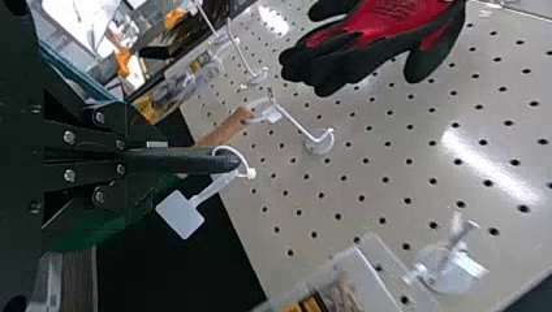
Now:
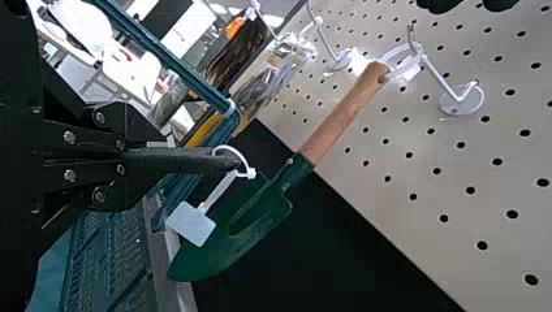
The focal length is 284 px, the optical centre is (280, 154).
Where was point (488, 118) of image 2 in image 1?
[329, 161]
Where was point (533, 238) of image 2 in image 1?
[318, 253]
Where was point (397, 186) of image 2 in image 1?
[258, 198]
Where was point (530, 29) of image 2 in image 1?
[378, 98]
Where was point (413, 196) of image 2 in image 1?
[265, 209]
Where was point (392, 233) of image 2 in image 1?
[243, 234]
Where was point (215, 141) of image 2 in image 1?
hidden
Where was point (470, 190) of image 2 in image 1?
[300, 212]
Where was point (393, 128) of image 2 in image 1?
[271, 150]
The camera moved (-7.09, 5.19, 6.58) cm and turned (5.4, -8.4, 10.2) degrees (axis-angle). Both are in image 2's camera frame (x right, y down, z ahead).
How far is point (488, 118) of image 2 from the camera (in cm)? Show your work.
Same point in image 1: (329, 161)
Lens distortion: small
Corrected for the turn = (329, 161) rotated by (-5.4, 8.4, -10.2) degrees = (376, 176)
Shift in x = 376 - 488 = -112 px
Pixels from centre = 376 - 280 = 96 px
Depth = (focal length * move right - pixels from centre * move ahead) / shift = (284 * (-7.09) - 96 * 6.58) / (-112) = (-2013.56 - 631.68) / (-112) = -2645.24 / (-112) = 23.6 cm
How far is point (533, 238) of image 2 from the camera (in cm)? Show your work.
Same point in image 1: (318, 253)
Lens distortion: small
Corrected for the turn = (318, 253) rotated by (-5.4, 8.4, -10.2) degrees = (385, 275)
Shift in x = 385 - 533 = -148 px
Pixels from centre = 385 - 280 = 105 px
Depth = (focal length * move right - pixels from centre * move ahead) / shift = (284 * (-7.09) - 105 * 6.58) / (-148) = (-2013.56 - 690.9) / (-148) = -2704.46 / (-148) = 18.3 cm
